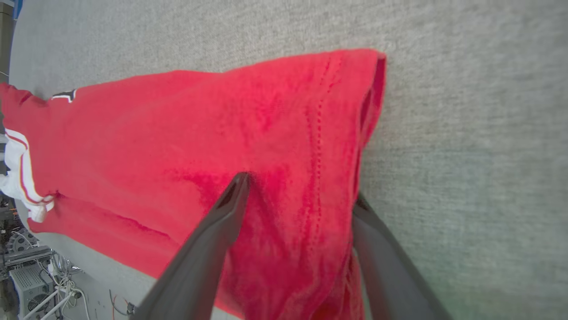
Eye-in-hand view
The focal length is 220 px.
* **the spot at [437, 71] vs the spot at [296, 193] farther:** the spot at [296, 193]
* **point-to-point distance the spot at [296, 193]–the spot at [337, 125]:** 36 mm
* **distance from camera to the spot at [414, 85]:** 77 mm
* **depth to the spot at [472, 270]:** 76 mm
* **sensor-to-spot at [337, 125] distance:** 87 mm
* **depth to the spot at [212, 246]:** 72 mm
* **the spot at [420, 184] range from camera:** 80 mm
